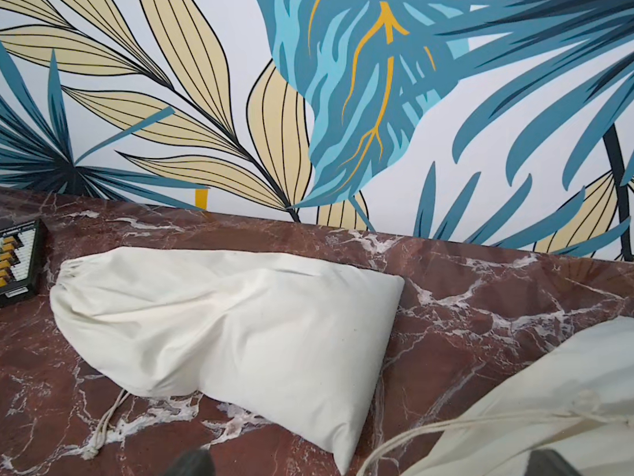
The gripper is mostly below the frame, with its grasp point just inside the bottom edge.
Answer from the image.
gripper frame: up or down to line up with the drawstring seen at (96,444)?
Shift down.
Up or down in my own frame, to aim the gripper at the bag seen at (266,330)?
It's down.
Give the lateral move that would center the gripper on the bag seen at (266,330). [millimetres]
It's 82 millimetres to the left.
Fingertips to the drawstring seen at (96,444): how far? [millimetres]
Distance is 359 millimetres.
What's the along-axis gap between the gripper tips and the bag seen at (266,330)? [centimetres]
18.5 centimetres or so.
